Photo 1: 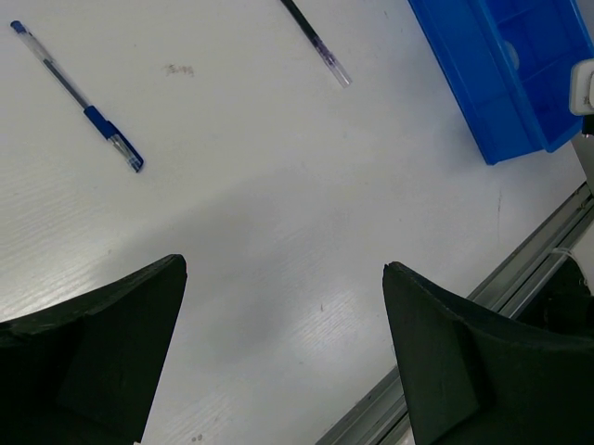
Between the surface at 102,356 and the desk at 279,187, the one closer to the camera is the surface at 102,356.
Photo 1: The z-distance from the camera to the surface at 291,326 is 0.36 m.
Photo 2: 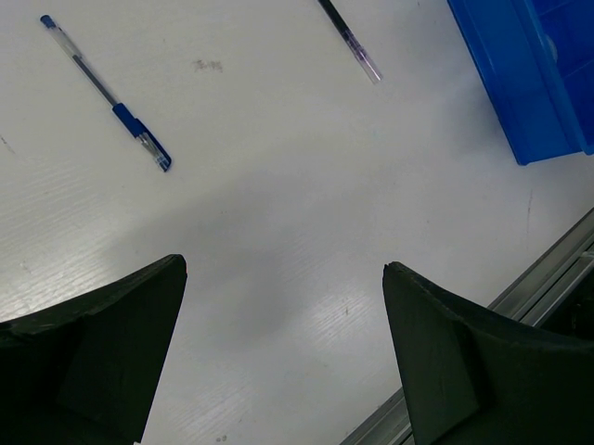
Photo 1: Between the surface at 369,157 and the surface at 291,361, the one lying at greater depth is the surface at 369,157.
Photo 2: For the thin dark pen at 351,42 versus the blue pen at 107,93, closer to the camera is the blue pen.
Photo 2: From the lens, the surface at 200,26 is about 0.34 m away.
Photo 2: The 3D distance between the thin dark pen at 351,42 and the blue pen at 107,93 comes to 0.26 m.
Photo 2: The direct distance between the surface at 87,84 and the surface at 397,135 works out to 0.31 m.
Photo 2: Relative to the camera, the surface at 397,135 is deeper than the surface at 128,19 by 0.10 m.
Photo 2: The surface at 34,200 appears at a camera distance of 0.28 m.
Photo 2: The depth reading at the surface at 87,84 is 0.30 m.
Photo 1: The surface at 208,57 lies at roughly 0.36 m from the camera.
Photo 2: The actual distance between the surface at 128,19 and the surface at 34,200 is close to 0.17 m.
